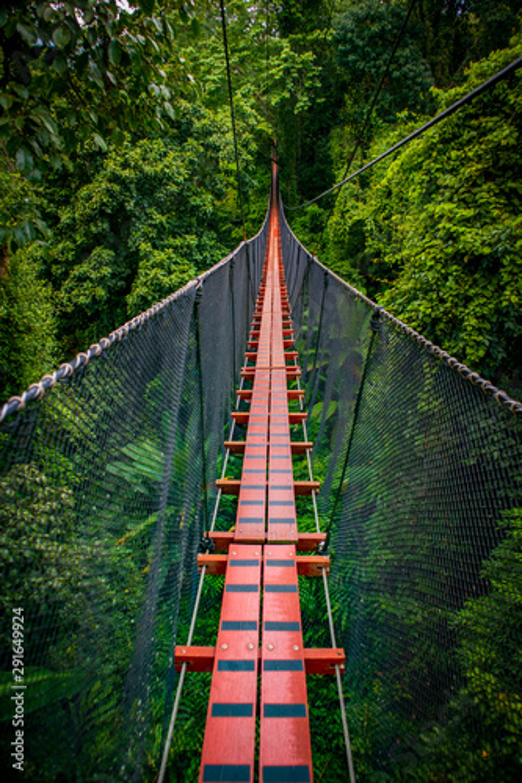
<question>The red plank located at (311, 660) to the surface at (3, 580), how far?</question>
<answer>1.14 m</answer>
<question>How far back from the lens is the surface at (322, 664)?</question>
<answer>1.49 m</answer>
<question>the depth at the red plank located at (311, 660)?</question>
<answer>1.47 m</answer>
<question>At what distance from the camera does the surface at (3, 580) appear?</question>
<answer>0.76 m</answer>
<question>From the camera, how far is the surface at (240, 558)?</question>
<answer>1.77 m</answer>
